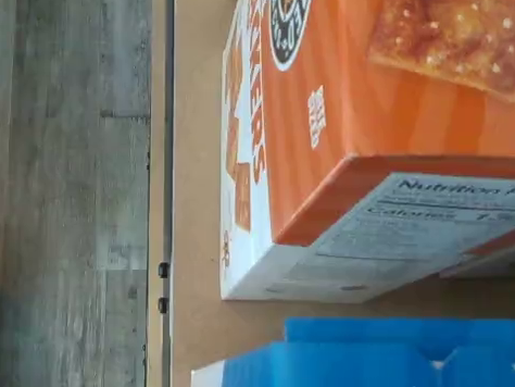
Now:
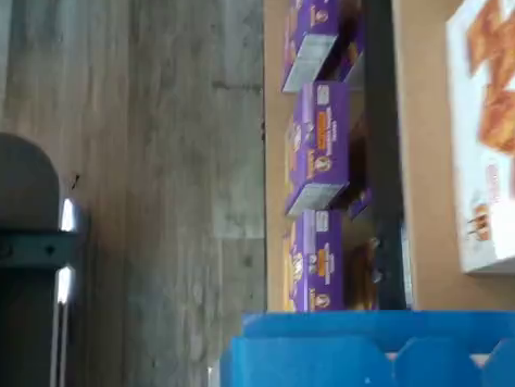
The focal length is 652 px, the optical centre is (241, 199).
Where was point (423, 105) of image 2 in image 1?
[193, 132]
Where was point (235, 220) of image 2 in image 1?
[120, 251]
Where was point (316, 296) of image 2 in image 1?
hidden
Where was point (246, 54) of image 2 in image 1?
[135, 85]
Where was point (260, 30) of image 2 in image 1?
[150, 61]
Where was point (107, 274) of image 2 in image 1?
out of view
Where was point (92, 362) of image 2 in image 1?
out of view
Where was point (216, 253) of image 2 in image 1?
[99, 286]
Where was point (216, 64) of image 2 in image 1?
[105, 94]
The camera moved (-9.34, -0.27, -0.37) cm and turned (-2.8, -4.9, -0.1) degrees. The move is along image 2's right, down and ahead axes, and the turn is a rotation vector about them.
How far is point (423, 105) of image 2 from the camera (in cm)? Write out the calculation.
Match in image 1: (193, 132)
Lens distortion: small
Without the rotation = (193, 132) rotated by (2.8, 4.9, 0.1) degrees = (249, 100)
Parallax in x = 249 - 423 = -174 px
Pixels from centre = 249 - 241 = 8 px
Depth = (focal length × move right - pixels from centre × move ahead) / parallax = (652 × (-9.34) - 8 × (-0.37)) / (-174) = (-6089.68 - (-2.96)) / (-174) = -6086.72 / (-174) = 35.0 cm
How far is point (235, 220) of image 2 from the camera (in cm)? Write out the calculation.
Match in image 1: (120, 251)
Lens distortion: small
Without the rotation = (120, 251) rotated by (2.8, 4.9, 0.1) degrees = (177, 218)
Parallax in x = 177 - 235 = -58 px
Pixels from centre = 177 - 241 = -64 px
Depth = (focal length × move right - pixels from centre × move ahead) / parallax = (652 × (-9.34) - (-64) × (-0.37)) / (-58) = (-6089.68 - 23.68) / (-58) = -6113.36 / (-58) = 105.4 cm
